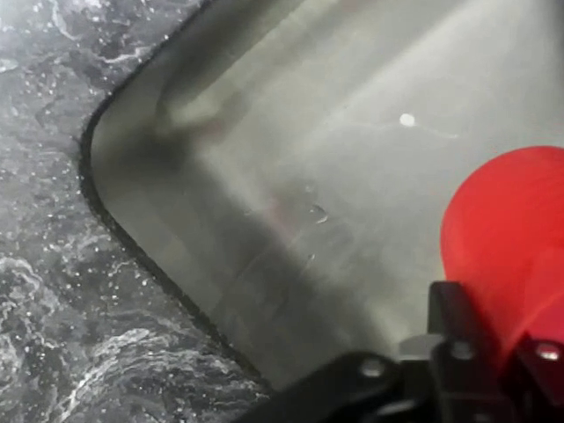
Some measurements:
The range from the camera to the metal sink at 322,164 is 43.3 centimeters.
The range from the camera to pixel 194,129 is 42.1 centimeters.
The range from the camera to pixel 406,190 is 43.2 centimeters.
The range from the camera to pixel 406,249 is 44.6 centimeters.
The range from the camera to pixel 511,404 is 9.9 centimeters.
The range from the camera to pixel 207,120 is 42.1 centimeters.
